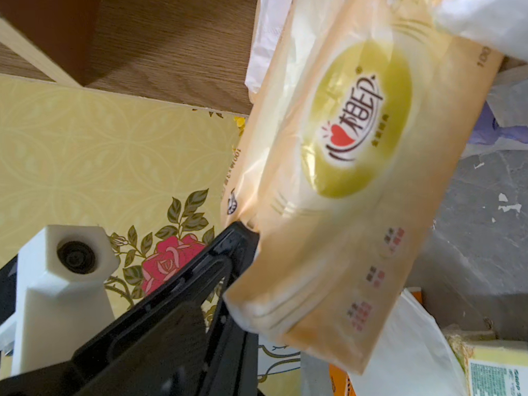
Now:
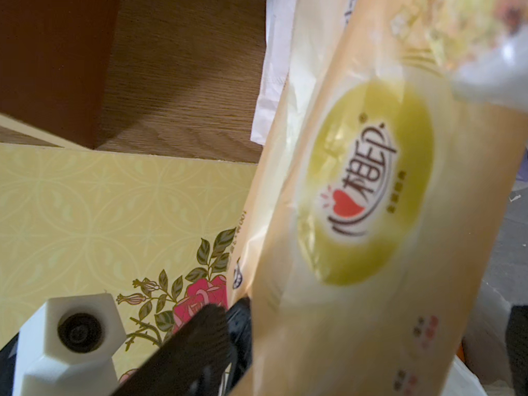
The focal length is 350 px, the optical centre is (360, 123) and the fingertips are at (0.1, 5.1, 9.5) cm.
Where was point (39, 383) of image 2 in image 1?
[41, 297]
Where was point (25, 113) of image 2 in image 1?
[36, 35]
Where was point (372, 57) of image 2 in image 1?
[369, 22]
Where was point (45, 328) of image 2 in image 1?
[46, 248]
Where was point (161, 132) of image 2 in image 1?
[151, 76]
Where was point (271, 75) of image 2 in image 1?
[266, 25]
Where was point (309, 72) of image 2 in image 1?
[310, 29]
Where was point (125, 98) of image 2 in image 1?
[115, 39]
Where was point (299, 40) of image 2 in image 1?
[302, 0]
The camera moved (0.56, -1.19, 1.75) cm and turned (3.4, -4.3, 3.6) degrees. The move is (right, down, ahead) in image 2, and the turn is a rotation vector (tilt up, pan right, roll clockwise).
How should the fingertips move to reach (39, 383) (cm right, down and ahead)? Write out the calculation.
Same point in image 1: (41, 297)
Lens distortion: small, but non-square pixels can throw off triangulation
Depth ~ 14.8 cm
Right of the camera ~ -13.7 cm
Down from the camera ~ 10.3 cm
From the fingertips = (right, down, depth) - fingertips = (-13.7, 10.3, 14.8) - (0.1, 5.1, 9.5) = (-13.8, 5.2, 5.3) cm
Between the fingers? no
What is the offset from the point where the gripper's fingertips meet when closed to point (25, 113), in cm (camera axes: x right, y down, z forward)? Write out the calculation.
Same point in image 1: (36, 35)
Lens distortion: small
Corrected for the turn = (36, 35) rotated by (-3.4, 4.3, -3.6) degrees = (81, 80)
Disparity in x = 81 - 25 = 56 px
Pixels from centre = 81 - 360 = -279 px
Depth = (focal length * move right - pixels from centre * move ahead) / disparity = (350 * 0.56 - (-279) * 1.75) / 56 = (196 - (-488.25)) / 56 = 684.25 / 56 = 12.2 cm
Right of the camera = (x - centre x) * depth / focal length = (25 - 360) * 12.2 / 350 = -11.7 cm
Down from the camera = (y - centre y) * depth / focal length = (113 - 123) * 12.2 / 350 = -0.3 cm
From the fingertips = (right, down, depth) - fingertips = (-11.7, -0.3, 12.2) - (0.1, 5.1, 9.5) = (-11.8, -5.4, 2.7) cm
Between the fingers? no
